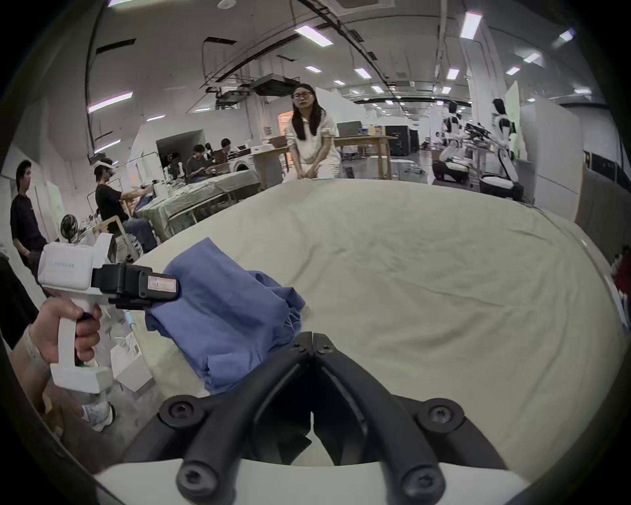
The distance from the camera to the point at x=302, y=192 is 90.4cm.
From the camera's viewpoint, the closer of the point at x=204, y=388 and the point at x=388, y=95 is the point at x=204, y=388.
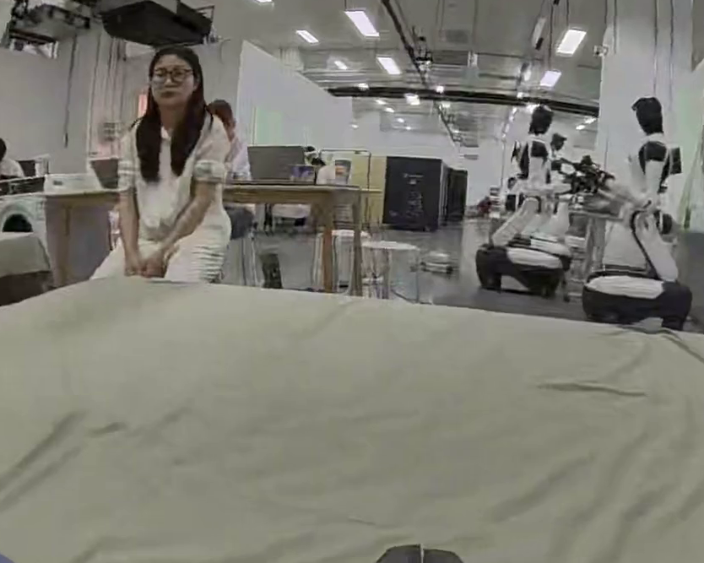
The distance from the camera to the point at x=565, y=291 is 376.2cm.
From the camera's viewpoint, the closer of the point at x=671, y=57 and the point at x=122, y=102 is the point at x=671, y=57.
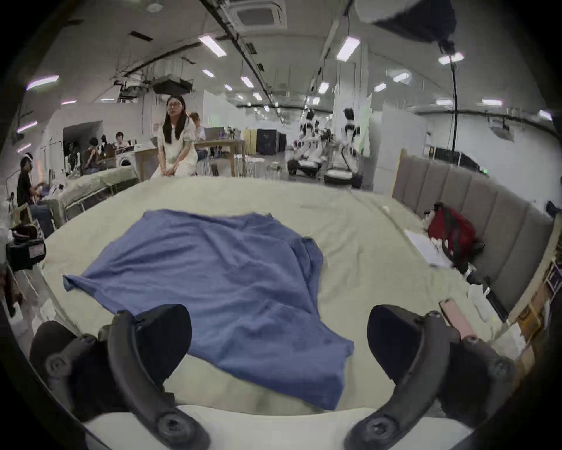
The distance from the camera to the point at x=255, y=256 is 36.9cm.
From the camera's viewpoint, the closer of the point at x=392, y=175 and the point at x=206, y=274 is the point at x=206, y=274.
